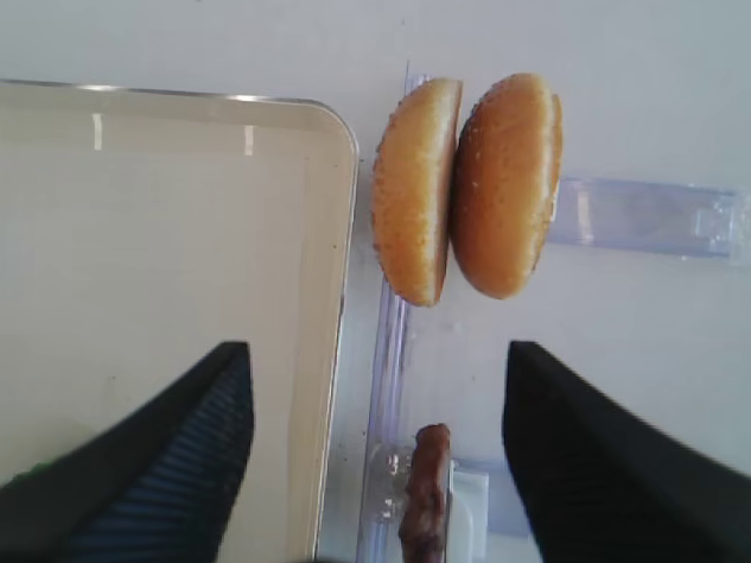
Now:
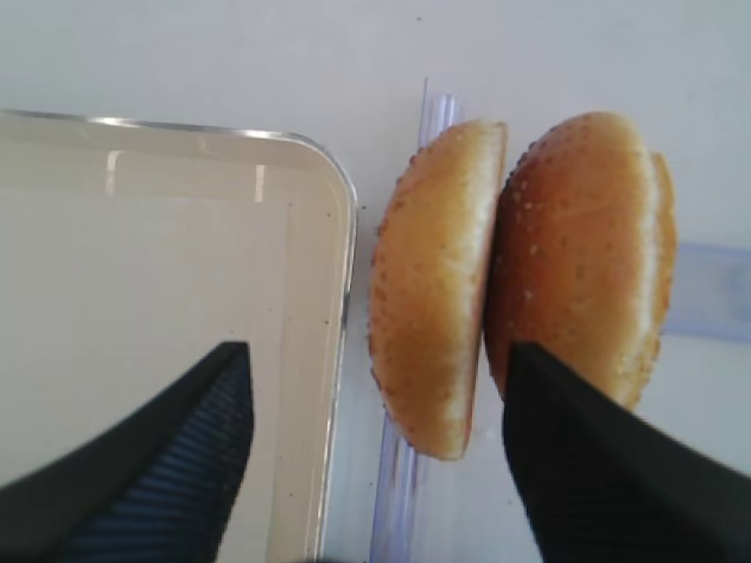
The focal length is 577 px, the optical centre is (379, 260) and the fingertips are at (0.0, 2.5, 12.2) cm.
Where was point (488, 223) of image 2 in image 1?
[448, 133]
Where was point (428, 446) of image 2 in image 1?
[411, 285]
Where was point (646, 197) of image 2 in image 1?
[545, 116]
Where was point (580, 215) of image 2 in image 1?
[505, 129]
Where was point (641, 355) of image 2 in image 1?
[543, 212]
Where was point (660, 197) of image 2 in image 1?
[554, 117]
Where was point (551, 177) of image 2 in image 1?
[489, 111]
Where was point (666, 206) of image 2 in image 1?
[557, 121]
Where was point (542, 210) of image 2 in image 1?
[483, 131]
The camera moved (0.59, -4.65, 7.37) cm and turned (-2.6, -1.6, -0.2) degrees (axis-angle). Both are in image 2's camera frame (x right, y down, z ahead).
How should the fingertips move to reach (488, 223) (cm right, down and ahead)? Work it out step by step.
In image 1: (448, 133)
Lens distortion: small
Without the rotation = (448, 133) rotated by (2.6, 1.6, 0.2) degrees = (466, 105)
Shift in y = 105 − 223 = -118 px
Pixels from centre = 105 − 260 = -155 px
Depth = (focal length × move down − pixels from centre × move ahead) ÷ shift = (577 × (-4.65) − (-155) × 7.37) ÷ (-118) = (-2683.05 − (-1142.35)) ÷ (-118) = -1540.7 ÷ (-118) = 13.1 cm
Right of the camera = (x − centre x) × depth ÷ focal length = (488 − 379) × 13.1 ÷ 577 = 2.5 cm
Down from the camera = (y − centre y) × depth ÷ focal length = (223 − 260) × 13.1 ÷ 577 = -0.8 cm
Offset = (right, down, depth) − fingertips = (2.5, -0.8, 13.1) − (0.0, 2.5, 12.2) = (2.5, -3.3, 0.9) cm
Is that point where the fingertips would close? no
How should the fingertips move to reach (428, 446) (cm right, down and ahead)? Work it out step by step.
In image 1: (411, 285)
Lens distortion: small
Without the rotation = (411, 285) rotated by (2.6, 1.6, 0.2) degrees = (427, 259)
Shift in y = 259 − 446 = -187 px
Pixels from centre = 259 − 260 = -1 px
Depth = (focal length × move down − pixels from centre × move ahead) ÷ shift = (577 × (-4.65) − (-1) × 7.37) ÷ (-187) = (-2683.05 − (-7.37)) ÷ (-187) = -2675.68 ÷ (-187) = 14.3 cm
Right of the camera = (x − centre x) × depth ÷ focal length = (428 − 379) × 14.3 ÷ 577 = 1.2 cm
Down from the camera = (y − centre y) × depth ÷ focal length = (446 − 260) × 14.3 ÷ 577 = 4.6 cm
Offset = (right, down, depth) − fingertips = (1.2, 4.6, 14.3) − (0.0, 2.5, 12.2) = (1.2, 2.1, 2.1) cm
Is that point where the fingertips would close? no
